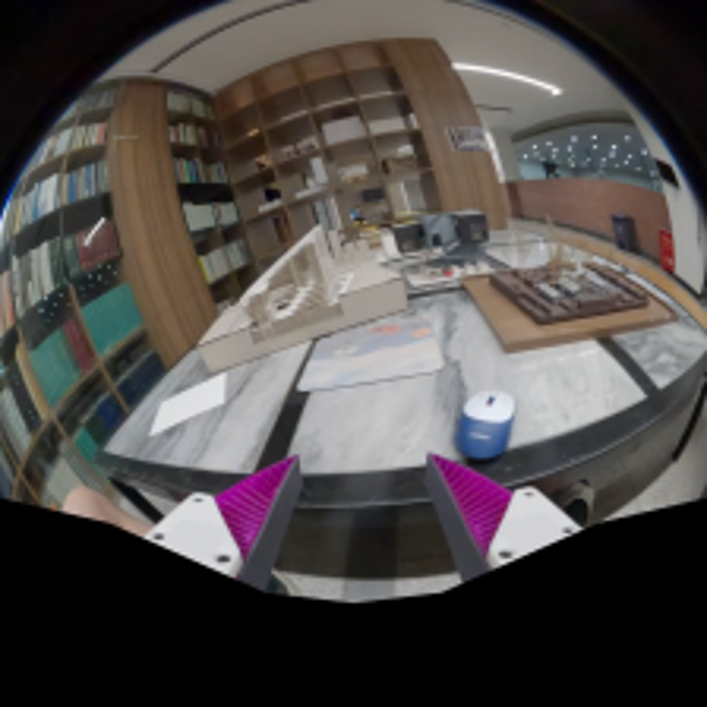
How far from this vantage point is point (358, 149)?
8.377 feet

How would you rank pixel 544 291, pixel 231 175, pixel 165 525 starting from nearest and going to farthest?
pixel 165 525 < pixel 544 291 < pixel 231 175

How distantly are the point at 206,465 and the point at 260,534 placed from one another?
350 mm

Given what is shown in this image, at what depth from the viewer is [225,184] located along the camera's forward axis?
235.1 cm

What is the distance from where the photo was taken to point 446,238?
80.5 cm

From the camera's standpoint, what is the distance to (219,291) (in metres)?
2.430

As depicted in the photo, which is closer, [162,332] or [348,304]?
[348,304]

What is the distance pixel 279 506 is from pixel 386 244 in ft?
4.718

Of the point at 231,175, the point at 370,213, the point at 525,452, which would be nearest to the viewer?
the point at 525,452

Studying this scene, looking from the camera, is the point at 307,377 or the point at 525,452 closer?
the point at 525,452

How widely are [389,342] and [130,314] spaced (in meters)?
1.603

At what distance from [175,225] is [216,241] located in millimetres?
779

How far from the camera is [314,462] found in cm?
32.7

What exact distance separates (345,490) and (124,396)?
147.3 cm

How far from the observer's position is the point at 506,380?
1.190ft

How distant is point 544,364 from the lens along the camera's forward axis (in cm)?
36.2

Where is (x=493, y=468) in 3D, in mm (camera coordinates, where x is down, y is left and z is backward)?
(123, -149, -247)

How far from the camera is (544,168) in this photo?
454.1 centimetres

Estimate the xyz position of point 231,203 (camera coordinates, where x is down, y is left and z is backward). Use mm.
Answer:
(-1641, 1342, -2498)

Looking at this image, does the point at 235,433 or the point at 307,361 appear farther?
the point at 307,361

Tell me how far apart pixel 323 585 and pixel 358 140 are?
130.97 inches

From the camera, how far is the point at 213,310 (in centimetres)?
204.4

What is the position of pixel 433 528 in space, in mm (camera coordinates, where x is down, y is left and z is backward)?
(468, -213, -602)
